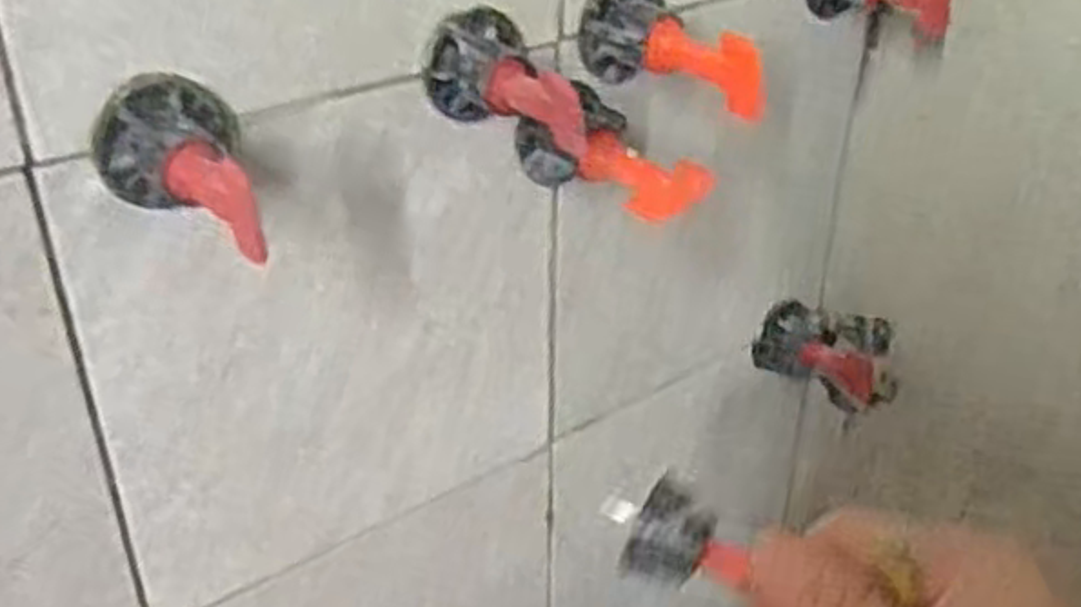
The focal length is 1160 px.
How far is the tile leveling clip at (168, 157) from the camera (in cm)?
26.1
